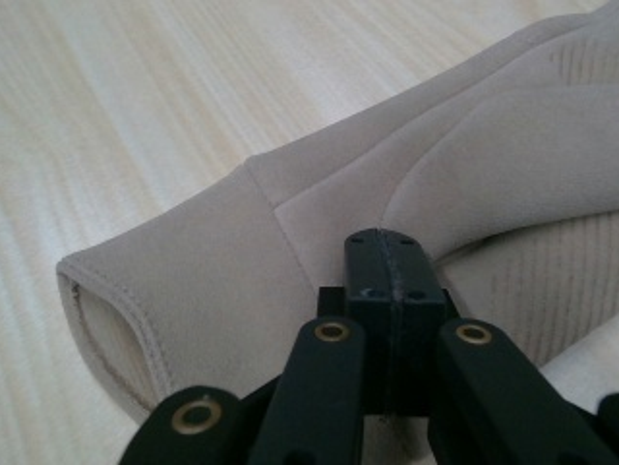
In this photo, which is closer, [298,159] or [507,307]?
[507,307]

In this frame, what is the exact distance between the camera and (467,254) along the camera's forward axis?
0.341 feet

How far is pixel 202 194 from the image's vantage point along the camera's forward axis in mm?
116

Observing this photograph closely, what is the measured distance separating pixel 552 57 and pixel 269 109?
0.295ft

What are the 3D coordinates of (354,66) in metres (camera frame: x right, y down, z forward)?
(0.016, -0.056, 0.141)

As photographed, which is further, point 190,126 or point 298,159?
point 190,126

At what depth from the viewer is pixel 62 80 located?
150mm

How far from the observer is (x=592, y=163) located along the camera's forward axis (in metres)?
0.115

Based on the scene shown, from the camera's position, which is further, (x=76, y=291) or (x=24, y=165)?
(x=24, y=165)

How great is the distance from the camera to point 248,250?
0.337 feet

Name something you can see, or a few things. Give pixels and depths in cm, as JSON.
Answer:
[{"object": "glove", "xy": [527, 146], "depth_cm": 12.4}]

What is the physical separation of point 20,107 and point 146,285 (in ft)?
0.319

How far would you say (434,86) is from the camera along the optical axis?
13.7 cm

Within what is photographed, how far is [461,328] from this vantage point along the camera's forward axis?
0.227 ft

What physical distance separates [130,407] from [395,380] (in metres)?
0.057

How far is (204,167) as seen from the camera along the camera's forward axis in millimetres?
133

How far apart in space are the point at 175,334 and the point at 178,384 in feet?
0.034

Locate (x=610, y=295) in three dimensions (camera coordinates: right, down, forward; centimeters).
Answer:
(6.7, 1.4, 8.9)
